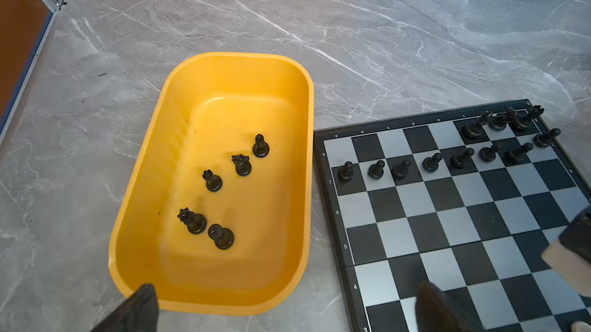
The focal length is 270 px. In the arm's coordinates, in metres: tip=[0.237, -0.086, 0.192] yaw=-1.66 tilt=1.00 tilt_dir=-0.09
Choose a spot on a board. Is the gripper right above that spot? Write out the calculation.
Board: pixel (460, 229)
Where the gripper would land: (284, 310)
Offset right in the picture ≈ 0.175 m
Offset up in the picture ≈ 0.064 m
Picture right, in the arm's axes = (cos(yaw), sin(yaw)) = (cos(-1.66), sin(-1.66)) = (-0.089, -0.996)
Picture up, in the arm's axes = (-sin(yaw), cos(yaw)) = (0.996, -0.089)
Move = offset right × picture right + offset up × picture up = 0.175 × (-0.089, -0.996) + 0.064 × (0.996, -0.089) = (0.048, -0.180) m
Goal = tip + move = (0.237, -0.086) + (0.048, -0.180) = (0.285, -0.266) m
Distance to move = √(0.048² + (-0.180)²) = 0.186 m
Lined up (within 0.02 m)? 0.186 ≥ 0.02, so no
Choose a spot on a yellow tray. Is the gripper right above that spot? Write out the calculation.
Yellow tray: pixel (229, 96)
Where the gripper would land: (284, 310)
Offset right in the picture ≈ -0.073 m
Offset up in the picture ≈ 0.230 m
Picture right, in the arm's axes = (cos(yaw), sin(yaw)) = (cos(-1.66), sin(-1.66)) = (-0.089, -0.996)
Picture up, in the arm's axes = (-sin(yaw), cos(yaw)) = (0.996, -0.089)
Move = offset right × picture right + offset up × picture up = -0.073 × (-0.089, -0.996) + 0.230 × (0.996, -0.089) = (0.236, 0.052) m
Goal = tip + move = (0.237, -0.086) + (0.236, 0.052) = (0.473, -0.034) m
Distance to move = √(0.236² + 0.052²) = 0.242 m
Lined up (within 0.02 m)? 0.242 ≥ 0.02, so no
